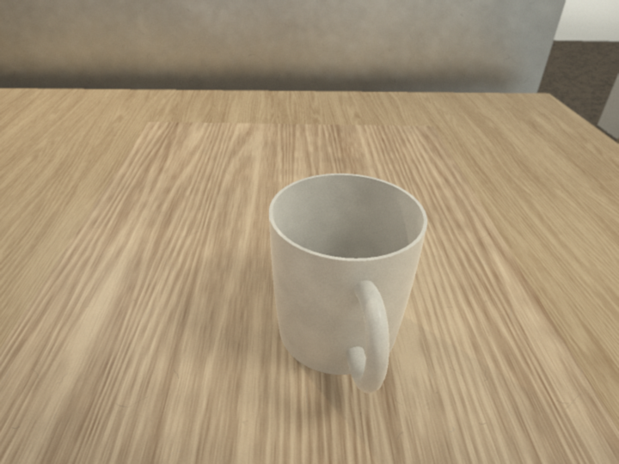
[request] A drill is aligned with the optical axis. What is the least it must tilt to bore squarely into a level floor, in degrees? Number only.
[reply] 54
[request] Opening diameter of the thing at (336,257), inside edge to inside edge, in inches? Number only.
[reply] 3.1
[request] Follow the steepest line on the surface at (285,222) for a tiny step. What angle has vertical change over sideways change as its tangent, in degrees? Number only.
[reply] 88
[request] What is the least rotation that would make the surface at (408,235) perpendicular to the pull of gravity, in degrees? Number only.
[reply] 88
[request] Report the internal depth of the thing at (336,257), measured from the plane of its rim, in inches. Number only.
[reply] 3.3
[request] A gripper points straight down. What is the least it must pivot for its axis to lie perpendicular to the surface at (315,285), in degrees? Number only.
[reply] 88
